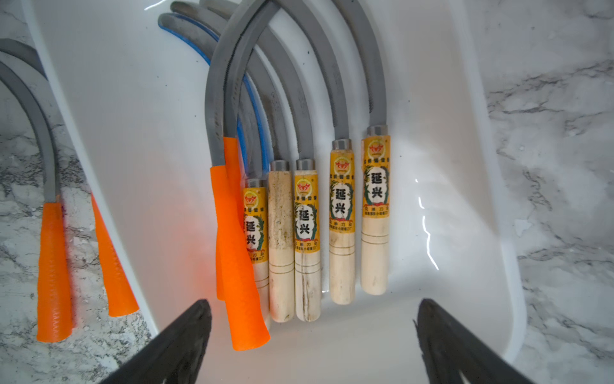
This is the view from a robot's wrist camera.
### Please tell me if, in the camera image, the end effector must shift up or down to be aimed at the pale wooden handle at pixel (280, 178).
up

### Is 9.1 in more than the distance from the fingertips to the smooth tapered orange handle at pixel (54, 306)? True or false?
false

### How far is the pale wooden handle at pixel (280, 178) from me, looking through this camera?
7.3 in

### Exercise: find the lateral displacement from the fingertips to the pale wooden handle at pixel (280, 178).
left by 1.0 in

